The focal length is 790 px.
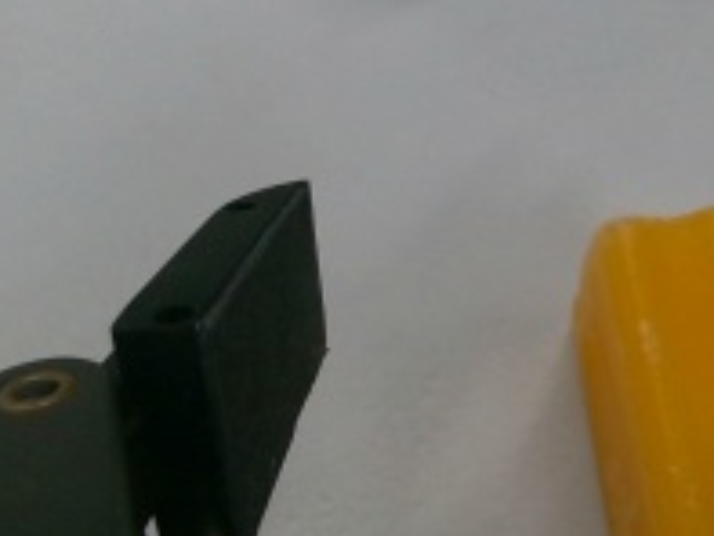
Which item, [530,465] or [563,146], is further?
[563,146]

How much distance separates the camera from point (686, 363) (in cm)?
13.7

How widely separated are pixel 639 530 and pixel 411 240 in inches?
4.18

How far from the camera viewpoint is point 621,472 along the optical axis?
0.157 m

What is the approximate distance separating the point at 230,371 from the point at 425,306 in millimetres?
138

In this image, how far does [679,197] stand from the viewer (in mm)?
219

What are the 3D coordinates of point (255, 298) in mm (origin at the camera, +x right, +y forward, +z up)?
(-11, 90, -3)

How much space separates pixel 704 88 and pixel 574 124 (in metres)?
0.044

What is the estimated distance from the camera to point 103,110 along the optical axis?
0.840 feet

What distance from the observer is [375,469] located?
20.4 cm

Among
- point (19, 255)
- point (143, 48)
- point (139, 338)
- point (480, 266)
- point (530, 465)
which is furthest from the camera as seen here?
point (143, 48)

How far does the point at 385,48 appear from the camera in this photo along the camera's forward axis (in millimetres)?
251

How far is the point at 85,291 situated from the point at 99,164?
4.0 centimetres

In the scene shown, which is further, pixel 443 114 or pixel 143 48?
pixel 143 48

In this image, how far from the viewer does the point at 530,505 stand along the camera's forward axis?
194mm

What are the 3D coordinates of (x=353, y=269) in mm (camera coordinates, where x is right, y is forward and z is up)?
(0, 225, -1)

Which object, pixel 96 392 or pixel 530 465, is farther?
pixel 530 465

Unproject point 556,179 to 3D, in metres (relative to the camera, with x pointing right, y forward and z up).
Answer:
(0.059, 0.226, 0.026)

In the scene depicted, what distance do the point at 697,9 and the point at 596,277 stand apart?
0.133 meters

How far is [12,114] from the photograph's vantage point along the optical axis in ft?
0.851

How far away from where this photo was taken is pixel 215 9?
0.265 meters

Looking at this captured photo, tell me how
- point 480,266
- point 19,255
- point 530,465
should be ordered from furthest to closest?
point 19,255 → point 480,266 → point 530,465

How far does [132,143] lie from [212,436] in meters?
0.185
